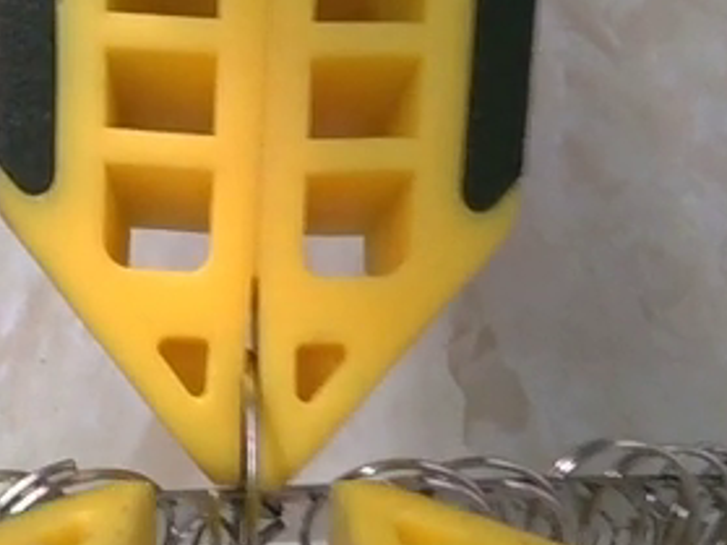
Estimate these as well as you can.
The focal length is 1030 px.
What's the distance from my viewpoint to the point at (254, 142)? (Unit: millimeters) 95 millimetres
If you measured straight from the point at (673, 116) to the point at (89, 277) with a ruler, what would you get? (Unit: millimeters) 409 millimetres
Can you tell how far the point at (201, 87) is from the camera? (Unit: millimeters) 97 millimetres
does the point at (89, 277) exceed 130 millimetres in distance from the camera no
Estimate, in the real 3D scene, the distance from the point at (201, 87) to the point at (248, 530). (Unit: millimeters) 45 millimetres
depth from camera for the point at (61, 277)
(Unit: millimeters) 96 millimetres
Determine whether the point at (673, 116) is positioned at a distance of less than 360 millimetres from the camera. no
